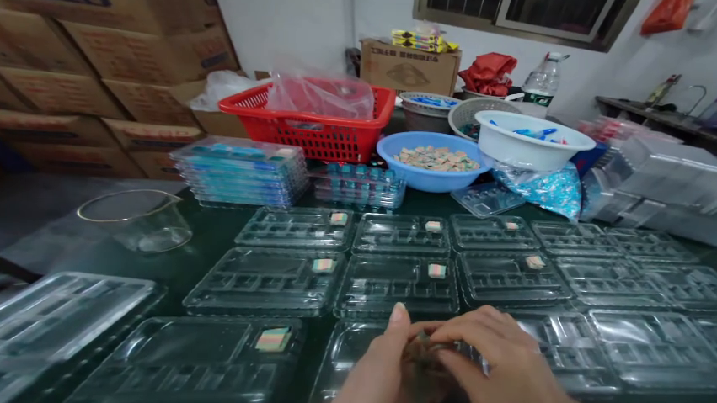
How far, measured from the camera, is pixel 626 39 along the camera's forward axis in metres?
1.227

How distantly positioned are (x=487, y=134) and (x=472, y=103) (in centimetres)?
30.0

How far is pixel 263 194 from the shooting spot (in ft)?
1.620

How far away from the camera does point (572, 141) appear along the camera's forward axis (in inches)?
19.94

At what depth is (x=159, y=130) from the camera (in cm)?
160.6

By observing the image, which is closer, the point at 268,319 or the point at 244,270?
the point at 268,319

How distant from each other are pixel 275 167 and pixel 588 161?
0.721 meters

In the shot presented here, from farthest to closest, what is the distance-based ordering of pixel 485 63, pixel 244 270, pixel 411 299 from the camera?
pixel 485 63 → pixel 244 270 → pixel 411 299

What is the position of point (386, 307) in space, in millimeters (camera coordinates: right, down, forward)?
(35, 173, 326)

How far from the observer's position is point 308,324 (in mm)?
319

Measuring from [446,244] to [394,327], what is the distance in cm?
24.5

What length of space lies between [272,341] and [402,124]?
0.852m

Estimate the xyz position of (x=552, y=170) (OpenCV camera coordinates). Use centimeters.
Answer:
(39.7, -8.9, 47.0)

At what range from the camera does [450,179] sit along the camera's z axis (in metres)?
0.549

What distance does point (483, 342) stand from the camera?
6.51 inches

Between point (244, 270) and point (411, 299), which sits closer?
point (411, 299)

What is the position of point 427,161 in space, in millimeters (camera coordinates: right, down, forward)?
(168, -133, 643)

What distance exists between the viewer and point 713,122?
0.905 metres

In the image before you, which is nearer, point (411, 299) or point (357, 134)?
point (411, 299)

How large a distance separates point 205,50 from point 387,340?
1699 millimetres

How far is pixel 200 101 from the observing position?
1432 millimetres

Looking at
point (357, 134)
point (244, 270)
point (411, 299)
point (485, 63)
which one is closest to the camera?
point (411, 299)

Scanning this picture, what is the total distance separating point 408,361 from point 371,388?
4.9cm
